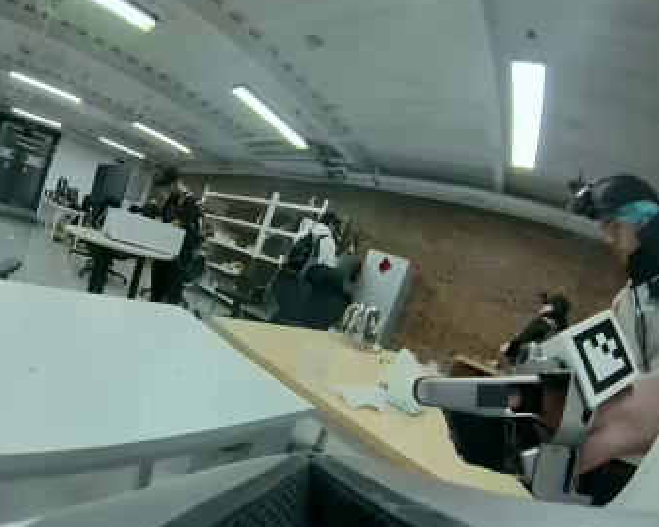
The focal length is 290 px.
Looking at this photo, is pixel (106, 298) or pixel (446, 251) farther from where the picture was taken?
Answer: pixel (446, 251)
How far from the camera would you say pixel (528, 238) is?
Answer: around 337 centimeters
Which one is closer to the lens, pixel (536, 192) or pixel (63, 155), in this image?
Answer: pixel (536, 192)
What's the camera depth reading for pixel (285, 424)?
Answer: around 45 centimeters
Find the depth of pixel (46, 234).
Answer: around 456 centimeters
